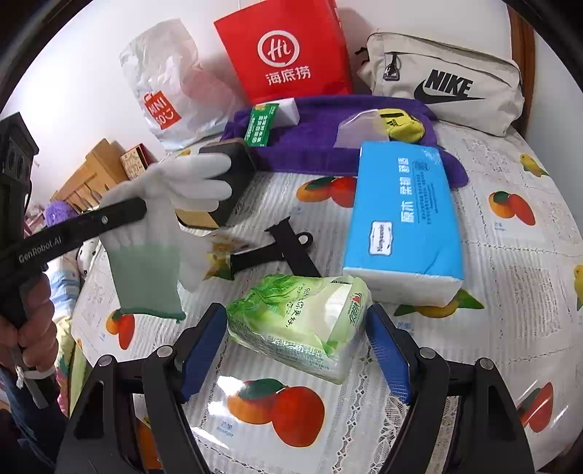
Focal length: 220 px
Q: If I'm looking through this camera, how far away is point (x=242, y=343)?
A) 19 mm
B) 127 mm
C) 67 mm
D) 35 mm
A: B) 127 mm
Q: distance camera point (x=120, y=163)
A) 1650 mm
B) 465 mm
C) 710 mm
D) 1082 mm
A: C) 710 mm
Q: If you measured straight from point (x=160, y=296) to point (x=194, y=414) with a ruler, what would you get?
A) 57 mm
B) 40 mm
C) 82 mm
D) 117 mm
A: D) 117 mm
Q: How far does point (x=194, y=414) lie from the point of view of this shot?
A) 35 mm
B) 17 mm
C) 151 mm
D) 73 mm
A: C) 151 mm
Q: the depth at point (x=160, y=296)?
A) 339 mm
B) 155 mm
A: B) 155 mm
